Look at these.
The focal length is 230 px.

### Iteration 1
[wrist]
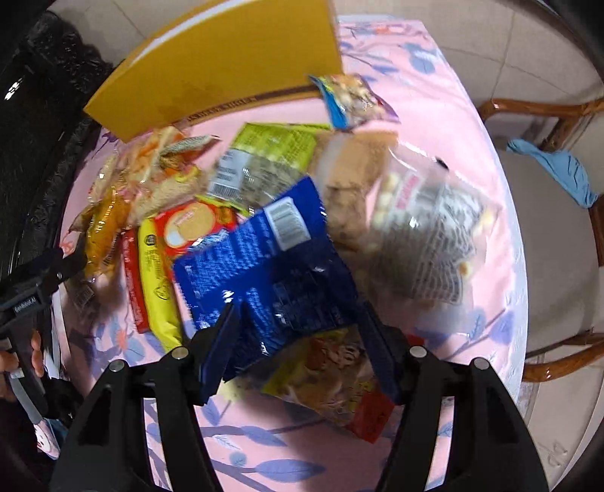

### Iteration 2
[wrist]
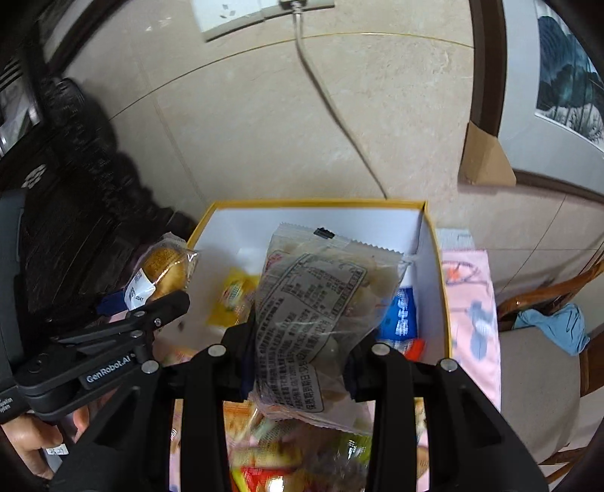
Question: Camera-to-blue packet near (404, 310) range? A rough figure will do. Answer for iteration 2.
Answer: about 27 cm

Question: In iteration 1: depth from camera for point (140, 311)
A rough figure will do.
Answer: about 17 cm

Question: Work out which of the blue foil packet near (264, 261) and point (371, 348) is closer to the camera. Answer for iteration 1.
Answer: point (371, 348)

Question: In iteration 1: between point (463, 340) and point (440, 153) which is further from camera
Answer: point (440, 153)

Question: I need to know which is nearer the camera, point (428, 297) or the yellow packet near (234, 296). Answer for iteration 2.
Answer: point (428, 297)

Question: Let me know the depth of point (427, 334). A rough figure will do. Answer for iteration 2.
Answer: about 23 cm

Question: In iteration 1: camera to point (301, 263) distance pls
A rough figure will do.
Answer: about 12 cm

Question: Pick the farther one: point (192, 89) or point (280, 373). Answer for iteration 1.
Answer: point (192, 89)

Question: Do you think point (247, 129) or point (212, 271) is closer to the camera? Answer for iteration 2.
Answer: point (247, 129)

